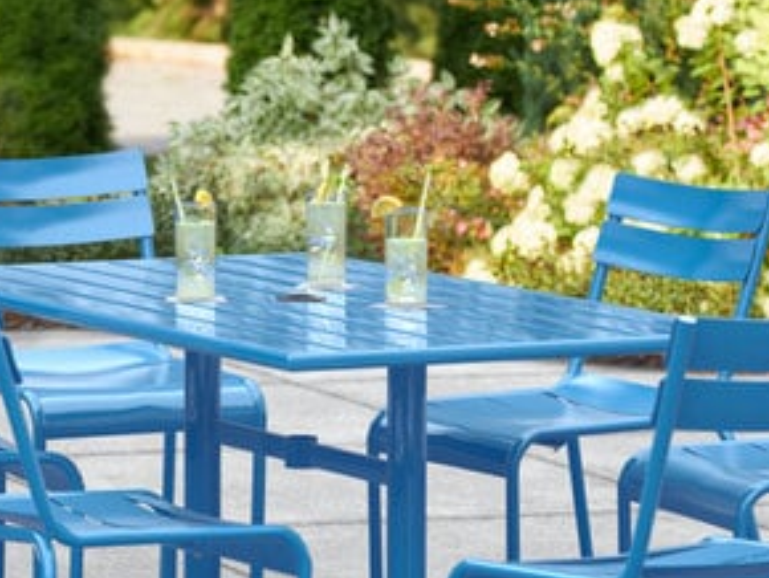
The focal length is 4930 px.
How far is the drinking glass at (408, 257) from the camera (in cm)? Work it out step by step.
Edge pixels: (406, 206), (406, 308)
True span ≈ 19.3 cm
Apparent span = 308 − 206 = 102 px
Distance from the camera = focal length × true span / apparent span = 4930 × 19.3 / 102 = 932.8 cm
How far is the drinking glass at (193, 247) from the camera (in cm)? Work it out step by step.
Edge pixels: (195, 204), (195, 304)
True span ≈ 19.2 cm
Apparent span = 304 − 204 = 100 px
Distance from the camera = focal length × true span / apparent span = 4930 × 19.2 / 100 = 946.6 cm
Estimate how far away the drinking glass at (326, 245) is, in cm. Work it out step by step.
Edge pixels: (326, 199), (326, 292)
True span ≈ 18.3 cm
Apparent span = 292 − 199 = 93 px
Distance from the camera = focal length × true span / apparent span = 4930 × 18.3 / 93 = 970.1 cm
